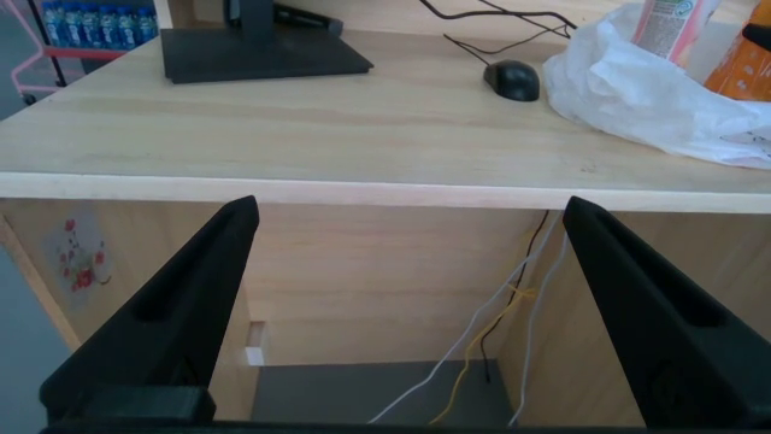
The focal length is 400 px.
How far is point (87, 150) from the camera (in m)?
0.276
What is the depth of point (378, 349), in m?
1.173
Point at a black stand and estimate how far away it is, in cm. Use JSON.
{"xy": [259, 54], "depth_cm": 45.4}
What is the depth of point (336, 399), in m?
1.108
